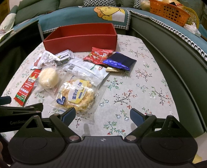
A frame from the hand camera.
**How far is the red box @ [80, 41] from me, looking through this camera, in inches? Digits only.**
12

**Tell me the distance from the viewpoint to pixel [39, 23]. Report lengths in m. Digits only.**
0.49

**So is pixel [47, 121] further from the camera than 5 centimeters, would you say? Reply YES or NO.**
YES

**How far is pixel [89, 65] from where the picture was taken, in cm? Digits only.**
27

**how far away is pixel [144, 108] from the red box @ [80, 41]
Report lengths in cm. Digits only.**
30

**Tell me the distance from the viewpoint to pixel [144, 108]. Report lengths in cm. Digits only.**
21

